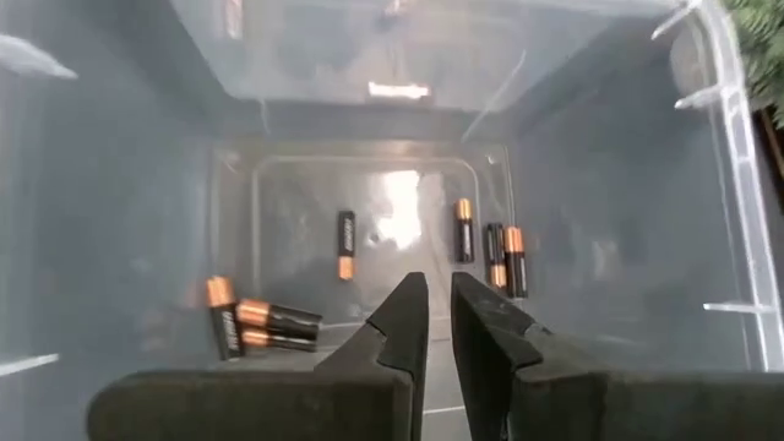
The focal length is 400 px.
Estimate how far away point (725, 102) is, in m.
0.164
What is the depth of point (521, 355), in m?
0.063
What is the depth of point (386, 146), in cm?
28.6
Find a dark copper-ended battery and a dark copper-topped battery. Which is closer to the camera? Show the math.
Dark copper-ended battery: pixel (463, 216), depth: about 27.8 cm
Dark copper-topped battery: pixel (292, 322), depth: about 24.5 cm
Depths: 24.5 < 27.8
Closer to the camera: dark copper-topped battery
